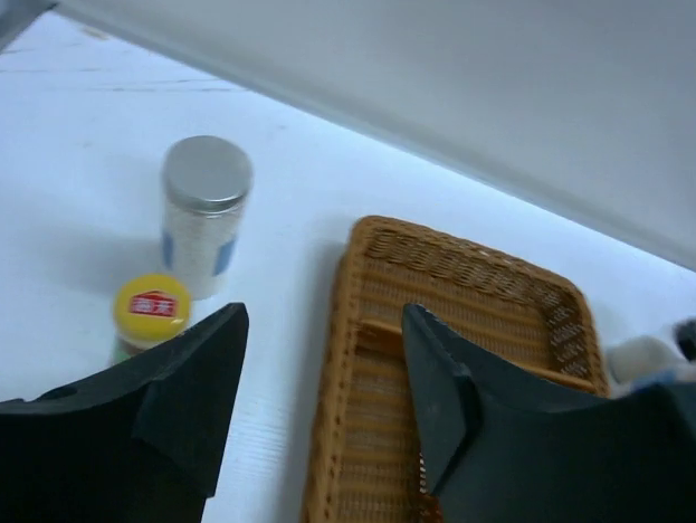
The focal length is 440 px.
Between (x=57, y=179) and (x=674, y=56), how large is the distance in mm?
653

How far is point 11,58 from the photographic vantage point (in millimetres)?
454

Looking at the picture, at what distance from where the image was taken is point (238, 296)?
1.356ft

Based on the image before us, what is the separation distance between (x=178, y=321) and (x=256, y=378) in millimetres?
205

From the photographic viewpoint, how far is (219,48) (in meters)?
0.551

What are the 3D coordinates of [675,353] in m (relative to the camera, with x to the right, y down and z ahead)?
(0.360, 0.102, 0.483)

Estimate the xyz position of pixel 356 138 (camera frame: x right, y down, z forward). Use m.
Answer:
(0.012, -0.167, 0.591)

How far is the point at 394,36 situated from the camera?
0.508 meters

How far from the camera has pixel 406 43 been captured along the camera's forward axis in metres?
0.512

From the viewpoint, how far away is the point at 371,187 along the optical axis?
0.554 metres

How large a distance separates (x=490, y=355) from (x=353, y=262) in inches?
12.23

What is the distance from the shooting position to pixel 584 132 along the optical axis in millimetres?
577

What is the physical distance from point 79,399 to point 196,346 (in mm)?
35

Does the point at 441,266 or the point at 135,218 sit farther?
the point at 441,266

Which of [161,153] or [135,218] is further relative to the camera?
[161,153]

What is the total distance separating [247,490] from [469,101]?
1.659 feet

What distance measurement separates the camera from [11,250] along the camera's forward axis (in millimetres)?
359

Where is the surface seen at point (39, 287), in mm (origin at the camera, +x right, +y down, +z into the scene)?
(-256, 22, 352)

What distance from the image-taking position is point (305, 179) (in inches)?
20.46

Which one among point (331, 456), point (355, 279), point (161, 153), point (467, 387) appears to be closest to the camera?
point (467, 387)

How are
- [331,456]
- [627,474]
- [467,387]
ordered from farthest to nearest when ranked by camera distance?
[331,456], [467,387], [627,474]

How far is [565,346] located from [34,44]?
68.5 cm

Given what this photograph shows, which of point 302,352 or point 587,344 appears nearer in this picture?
point 302,352
